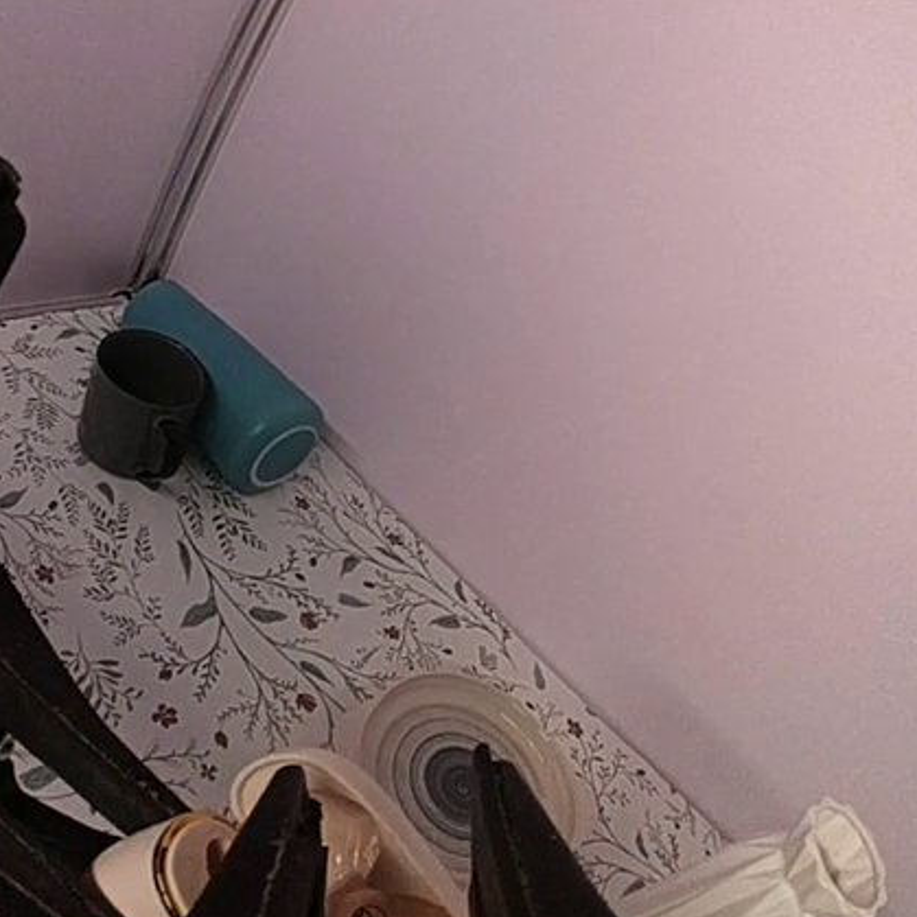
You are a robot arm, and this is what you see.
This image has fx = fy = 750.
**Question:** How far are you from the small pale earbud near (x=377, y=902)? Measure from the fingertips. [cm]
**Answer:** 1.8 centimeters

